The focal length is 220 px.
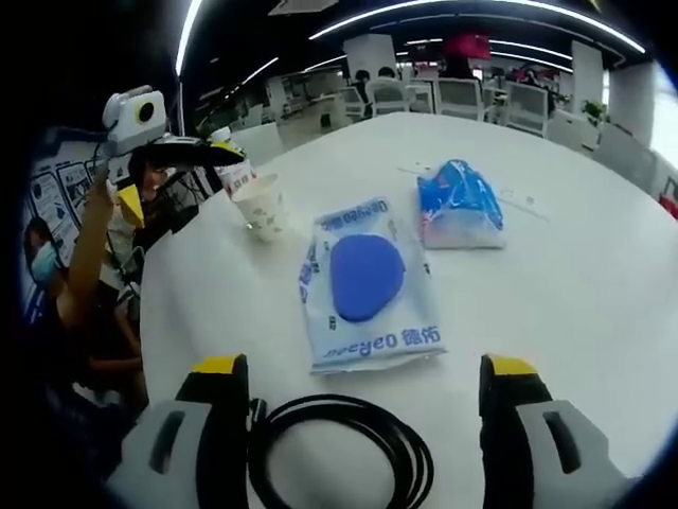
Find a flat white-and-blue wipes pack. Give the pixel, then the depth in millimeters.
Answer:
[366, 281], 213 millimeters

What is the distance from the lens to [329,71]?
360.4 centimetres

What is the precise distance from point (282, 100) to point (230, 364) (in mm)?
5649

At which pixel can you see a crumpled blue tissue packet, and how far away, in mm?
(459, 204), 214 mm

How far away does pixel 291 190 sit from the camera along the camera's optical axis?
42.5 cm

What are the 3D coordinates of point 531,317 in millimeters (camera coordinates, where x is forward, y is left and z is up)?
(166, -162, -57)

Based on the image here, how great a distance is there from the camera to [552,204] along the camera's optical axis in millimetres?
277

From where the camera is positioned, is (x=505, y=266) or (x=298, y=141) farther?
(x=298, y=141)

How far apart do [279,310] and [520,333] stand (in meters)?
0.242

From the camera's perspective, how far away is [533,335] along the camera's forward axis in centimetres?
15.3

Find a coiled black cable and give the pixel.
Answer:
(350, 445)

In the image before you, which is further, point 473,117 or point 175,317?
point 473,117

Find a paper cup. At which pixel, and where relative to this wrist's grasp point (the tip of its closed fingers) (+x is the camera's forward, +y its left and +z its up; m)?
(262, 207), offset (0.134, 0.140, 0.121)

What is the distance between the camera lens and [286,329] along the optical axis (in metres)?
0.206

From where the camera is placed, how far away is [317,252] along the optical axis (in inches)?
10.35

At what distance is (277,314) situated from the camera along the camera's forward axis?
220mm

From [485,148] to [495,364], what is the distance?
0.567m

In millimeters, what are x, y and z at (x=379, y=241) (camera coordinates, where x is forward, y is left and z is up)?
(245, -19, 19)

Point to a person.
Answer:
(64, 286)

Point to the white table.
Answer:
(593, 308)

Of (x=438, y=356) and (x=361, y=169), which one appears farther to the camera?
(x=361, y=169)

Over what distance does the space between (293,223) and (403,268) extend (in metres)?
0.202

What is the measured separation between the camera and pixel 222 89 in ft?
10.293
